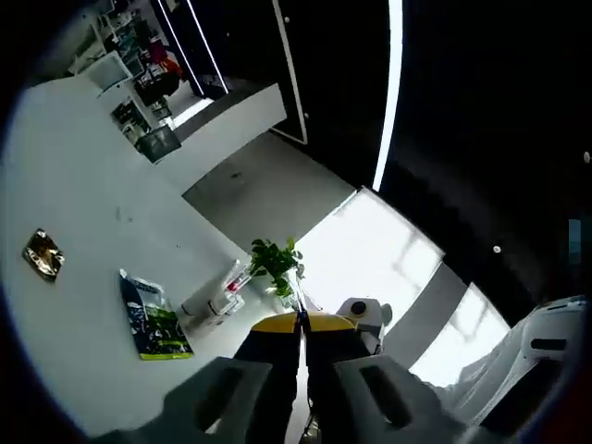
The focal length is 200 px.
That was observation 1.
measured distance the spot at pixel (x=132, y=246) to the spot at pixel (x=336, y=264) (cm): 252
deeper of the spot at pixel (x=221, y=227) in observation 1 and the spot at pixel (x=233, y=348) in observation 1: spot at pixel (x=221, y=227) in observation 1
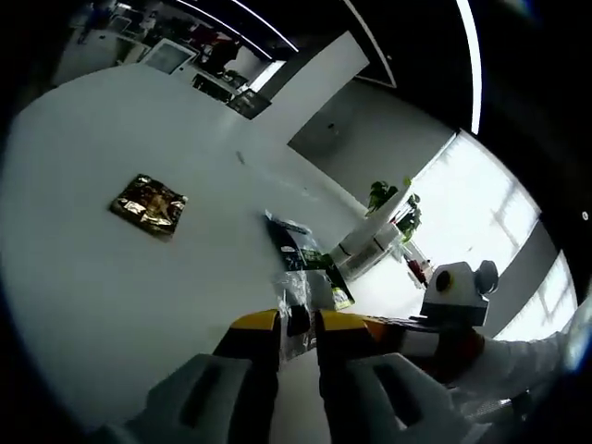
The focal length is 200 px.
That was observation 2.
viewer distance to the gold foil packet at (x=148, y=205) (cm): 13
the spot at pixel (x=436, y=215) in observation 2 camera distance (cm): 207
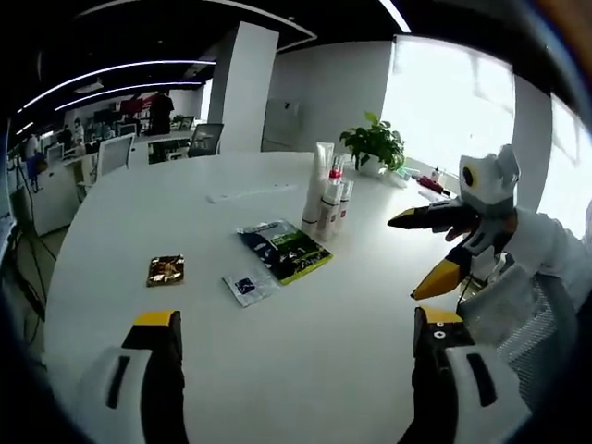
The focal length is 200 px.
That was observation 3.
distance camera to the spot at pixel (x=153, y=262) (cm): 25
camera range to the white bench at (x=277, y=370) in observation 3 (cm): 16
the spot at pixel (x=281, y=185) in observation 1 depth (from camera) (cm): 323
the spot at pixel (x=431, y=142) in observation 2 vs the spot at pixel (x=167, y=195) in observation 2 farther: spot at pixel (x=431, y=142) in observation 2
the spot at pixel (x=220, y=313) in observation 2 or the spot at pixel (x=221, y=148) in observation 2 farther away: spot at pixel (x=221, y=148) in observation 2
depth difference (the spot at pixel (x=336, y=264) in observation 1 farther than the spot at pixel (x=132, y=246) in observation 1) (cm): 231
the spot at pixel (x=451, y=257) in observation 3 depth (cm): 14
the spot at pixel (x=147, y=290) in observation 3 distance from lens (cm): 20
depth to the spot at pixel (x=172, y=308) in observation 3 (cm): 20
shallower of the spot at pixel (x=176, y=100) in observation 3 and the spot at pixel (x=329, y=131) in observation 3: spot at pixel (x=329, y=131) in observation 3
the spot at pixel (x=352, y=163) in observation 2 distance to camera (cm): 288
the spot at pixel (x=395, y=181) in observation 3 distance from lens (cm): 100
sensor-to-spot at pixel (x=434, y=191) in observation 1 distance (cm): 217
